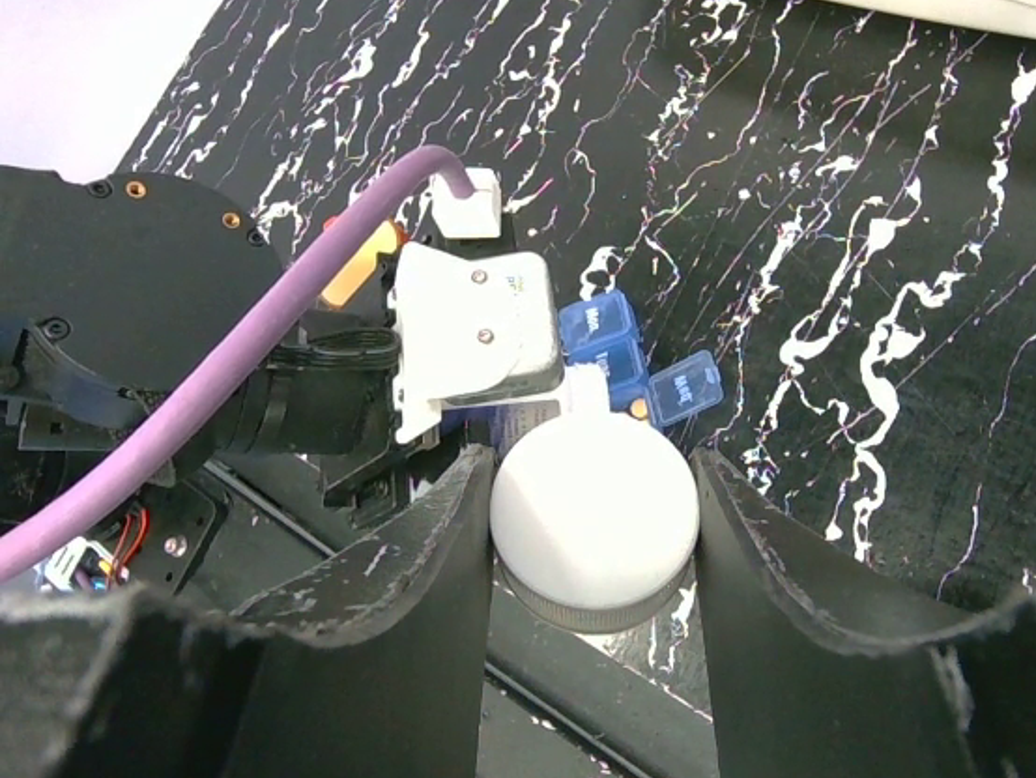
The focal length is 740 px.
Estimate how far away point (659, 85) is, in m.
0.467
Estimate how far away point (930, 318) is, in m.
0.356
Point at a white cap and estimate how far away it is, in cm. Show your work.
Pixel: (595, 535)
Endpoints: (530, 608), (655, 431)
Size in pixels = sqrt((655 - 530)^2 + (608 - 431)^2) = 217 px
True size: about 3.9 cm
Distance from the camera = focal length * true size / size in pixels = 740 * 3.9 / 217 = 13.3 cm
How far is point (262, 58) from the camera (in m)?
0.649
